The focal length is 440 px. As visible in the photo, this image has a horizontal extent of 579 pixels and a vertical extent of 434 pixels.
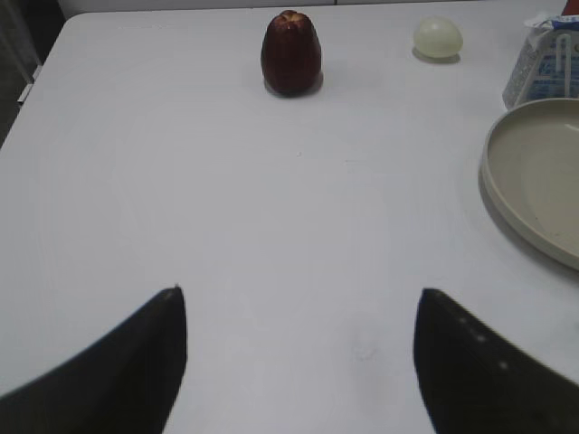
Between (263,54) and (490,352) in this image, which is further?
(263,54)

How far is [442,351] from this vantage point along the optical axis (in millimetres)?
100

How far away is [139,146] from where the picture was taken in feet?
1.494

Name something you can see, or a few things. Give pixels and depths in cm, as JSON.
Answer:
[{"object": "dark red fruit", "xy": [292, 53], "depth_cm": 47.9}, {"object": "pale egg", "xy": [439, 38], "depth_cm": 53.7}]

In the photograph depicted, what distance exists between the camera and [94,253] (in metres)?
0.374

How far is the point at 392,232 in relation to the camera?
390 millimetres

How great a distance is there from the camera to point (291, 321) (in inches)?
13.31

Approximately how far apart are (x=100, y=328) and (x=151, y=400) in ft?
0.887

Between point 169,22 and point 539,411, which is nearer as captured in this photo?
point 539,411

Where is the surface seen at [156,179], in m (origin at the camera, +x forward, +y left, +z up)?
(0.428, 0.131, 0.024)

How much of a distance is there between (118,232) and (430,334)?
1.100ft

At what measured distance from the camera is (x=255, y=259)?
372 millimetres

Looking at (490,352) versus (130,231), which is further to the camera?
(130,231)

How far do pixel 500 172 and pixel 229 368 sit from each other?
0.299 meters

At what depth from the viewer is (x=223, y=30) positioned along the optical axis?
605 mm

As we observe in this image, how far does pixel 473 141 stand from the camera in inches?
18.35

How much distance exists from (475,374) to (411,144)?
0.401 metres

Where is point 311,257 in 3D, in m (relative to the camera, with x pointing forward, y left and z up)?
(0.373, -0.016, -0.044)
